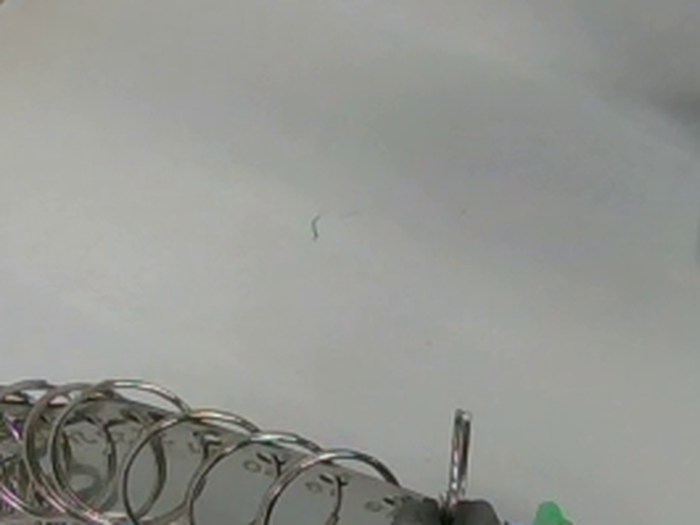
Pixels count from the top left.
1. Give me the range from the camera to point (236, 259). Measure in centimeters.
33.7 centimeters
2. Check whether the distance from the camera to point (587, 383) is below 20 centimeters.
no
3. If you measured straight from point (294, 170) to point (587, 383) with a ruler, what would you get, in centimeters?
12.4 centimeters
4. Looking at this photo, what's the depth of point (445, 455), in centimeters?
28.8 centimeters
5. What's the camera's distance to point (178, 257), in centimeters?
34.1 centimeters
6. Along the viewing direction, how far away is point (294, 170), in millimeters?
354 millimeters
